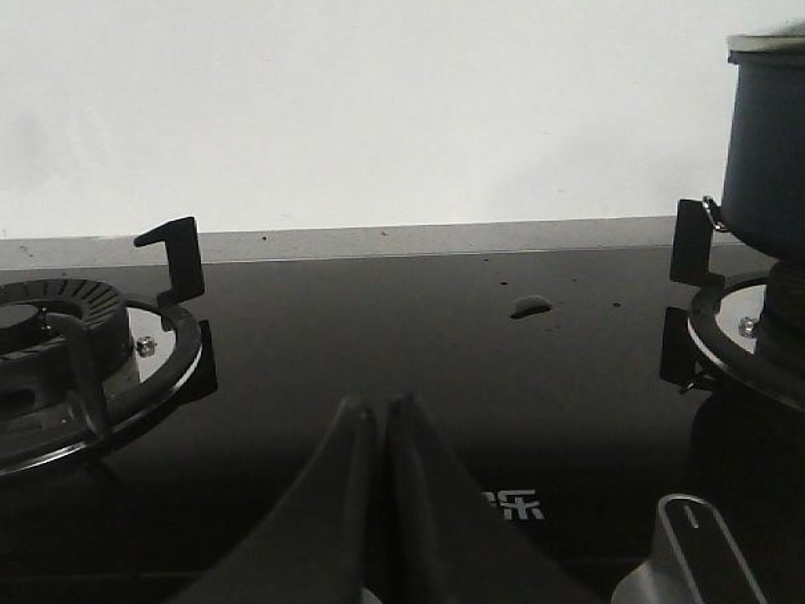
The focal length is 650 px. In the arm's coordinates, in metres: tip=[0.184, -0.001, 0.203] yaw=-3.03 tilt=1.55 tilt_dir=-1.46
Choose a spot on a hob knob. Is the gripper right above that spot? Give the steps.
Hob knob: pixel (701, 551)
Going straight down, the gripper lands: below the image
Gap right in the image ≈ 0.075 m
Gap up in the image ≈ 0.024 m
Image right, in the arm's axes = (cos(yaw), sin(yaw)) = (cos(-3.03), sin(-3.03)) = (-0.994, -0.111)
Image up, in the arm's axes = (-sin(yaw), cos(yaw)) = (0.111, -0.994)
Move = gap right × image right + gap up × image up = 0.075 × (-0.994, -0.111) + 0.024 × (0.111, -0.994) = (-0.072, -0.032) m
Goal = tip + move = (0.184, -0.001) + (-0.072, -0.032) = (0.112, -0.033) m
Length of the move = √((-0.072)² + (-0.032)²) = 0.079 m
Lined up (within 0.02 m)? 0.079 ≥ 0.02, so no
